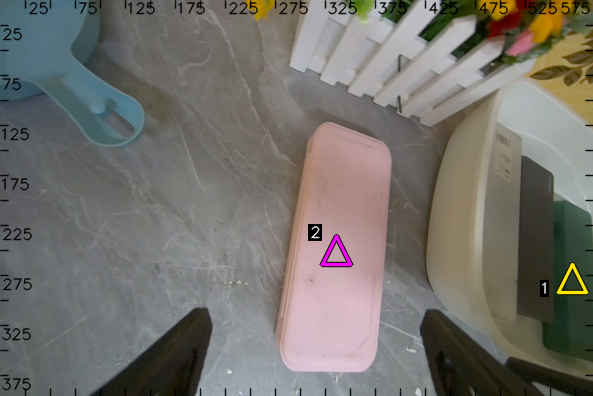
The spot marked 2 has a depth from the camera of 0.201 metres.
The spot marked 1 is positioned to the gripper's right.
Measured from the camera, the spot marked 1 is 0.299 metres away.
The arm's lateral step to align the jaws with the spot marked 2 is 0.022 metres to the right.
